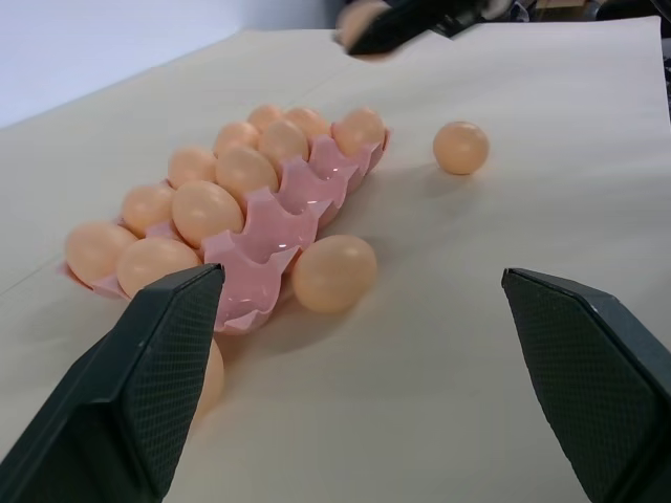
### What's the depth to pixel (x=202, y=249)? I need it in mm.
226

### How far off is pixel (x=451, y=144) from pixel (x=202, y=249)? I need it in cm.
19.1

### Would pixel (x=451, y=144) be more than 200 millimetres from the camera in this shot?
yes

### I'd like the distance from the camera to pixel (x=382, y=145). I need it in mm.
323

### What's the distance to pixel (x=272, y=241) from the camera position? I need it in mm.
238

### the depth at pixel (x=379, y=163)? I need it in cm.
36.0

